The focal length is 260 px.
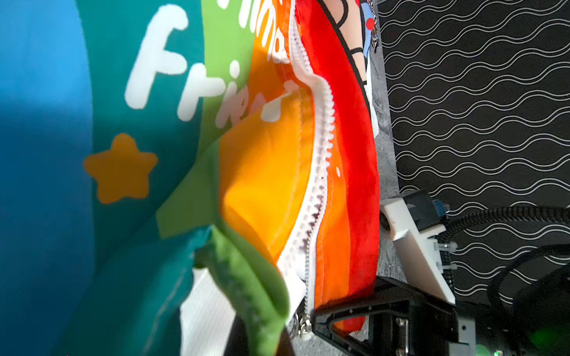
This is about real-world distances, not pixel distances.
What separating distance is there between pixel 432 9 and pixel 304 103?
0.732 m

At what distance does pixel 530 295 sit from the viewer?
0.222 meters

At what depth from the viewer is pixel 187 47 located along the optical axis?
0.308 feet

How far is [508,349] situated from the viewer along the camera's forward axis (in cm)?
22.7

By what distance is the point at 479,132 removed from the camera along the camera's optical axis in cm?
61.1

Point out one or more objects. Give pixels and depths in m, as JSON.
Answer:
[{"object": "small silver zipper slider", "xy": [305, 324], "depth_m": 0.233}]

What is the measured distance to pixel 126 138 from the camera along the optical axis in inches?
3.16

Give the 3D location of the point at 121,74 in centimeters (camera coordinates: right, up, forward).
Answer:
(-5.1, 3.0, 7.5)

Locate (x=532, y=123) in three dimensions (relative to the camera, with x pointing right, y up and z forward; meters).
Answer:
(0.491, 0.106, 0.564)

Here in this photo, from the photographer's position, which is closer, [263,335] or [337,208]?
[263,335]

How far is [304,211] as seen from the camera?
0.106 m

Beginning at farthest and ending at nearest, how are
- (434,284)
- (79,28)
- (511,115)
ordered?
(511,115) > (434,284) > (79,28)

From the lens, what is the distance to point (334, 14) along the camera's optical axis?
192mm

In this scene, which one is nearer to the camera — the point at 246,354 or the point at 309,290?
the point at 246,354

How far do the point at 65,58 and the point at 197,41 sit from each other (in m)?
0.048

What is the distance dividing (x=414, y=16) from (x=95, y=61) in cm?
79.8

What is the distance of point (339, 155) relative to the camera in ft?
0.705

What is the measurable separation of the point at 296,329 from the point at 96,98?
0.215 metres
